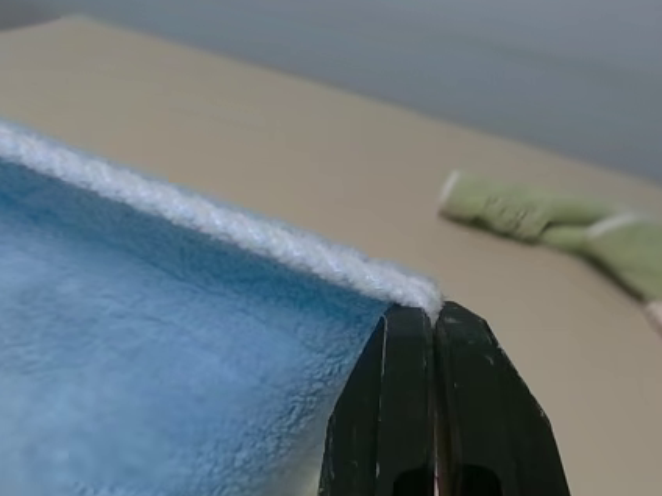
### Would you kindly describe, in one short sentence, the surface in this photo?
It is a plain, light tan or beige flat surface.

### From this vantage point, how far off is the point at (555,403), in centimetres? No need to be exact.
About 42 centimeters from the camera.

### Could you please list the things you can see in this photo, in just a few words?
Blue cloth with white edging, green cloth, black gripper

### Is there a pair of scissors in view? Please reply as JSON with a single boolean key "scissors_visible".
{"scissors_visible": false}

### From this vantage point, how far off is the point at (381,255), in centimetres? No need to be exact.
About 55 centimeters from the camera.

